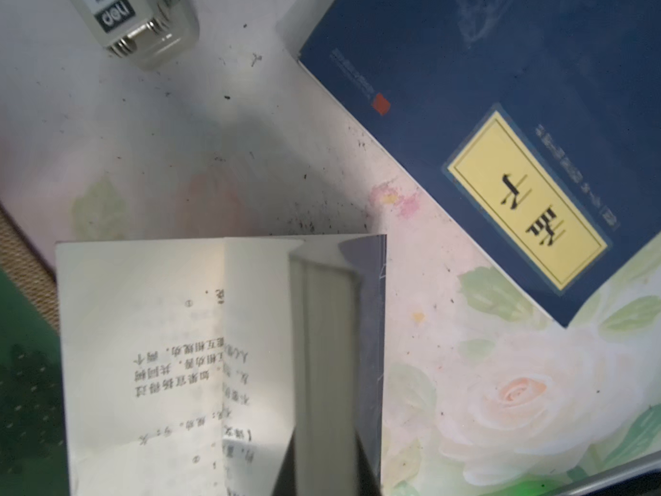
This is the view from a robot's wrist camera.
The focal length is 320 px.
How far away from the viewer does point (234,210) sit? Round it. Point (234,210) sits about 17 centimetres away.
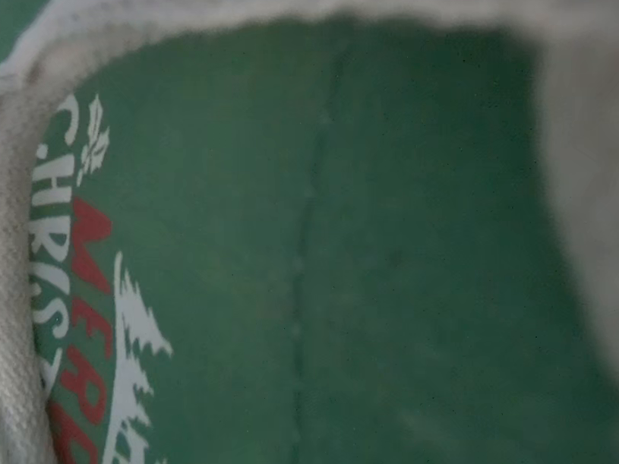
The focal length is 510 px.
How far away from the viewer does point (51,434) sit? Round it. Point (51,434) sits about 10 centimetres away.
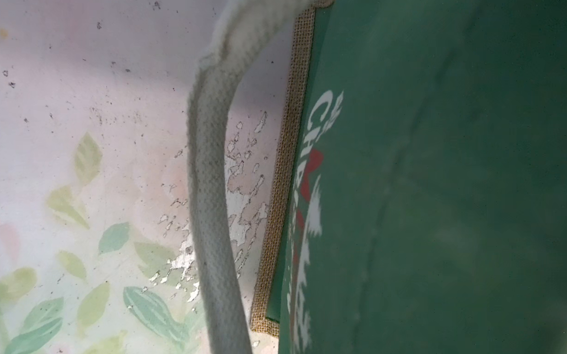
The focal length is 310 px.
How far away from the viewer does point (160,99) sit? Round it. Point (160,99) sits about 21 centimetres away.
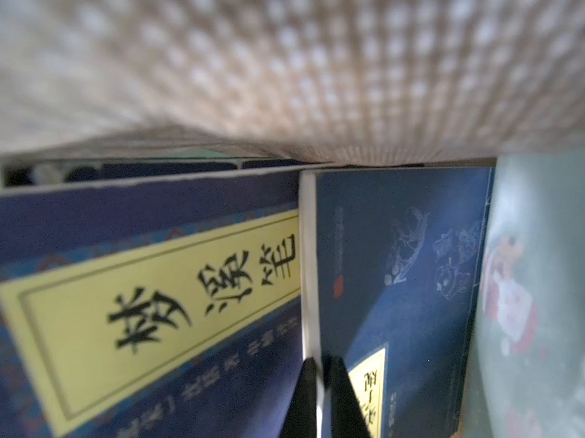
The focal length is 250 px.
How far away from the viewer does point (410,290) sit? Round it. Point (410,290) sits about 11 centimetres away.
